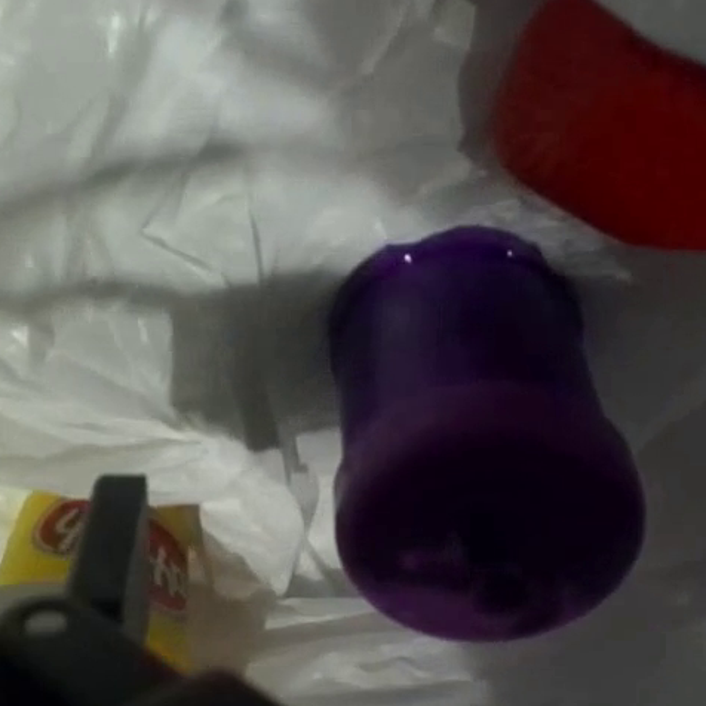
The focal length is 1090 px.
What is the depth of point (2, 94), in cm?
18.0
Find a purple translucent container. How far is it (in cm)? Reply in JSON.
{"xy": [487, 475], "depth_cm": 15.6}
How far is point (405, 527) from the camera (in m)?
0.163
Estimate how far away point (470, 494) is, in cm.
15.8
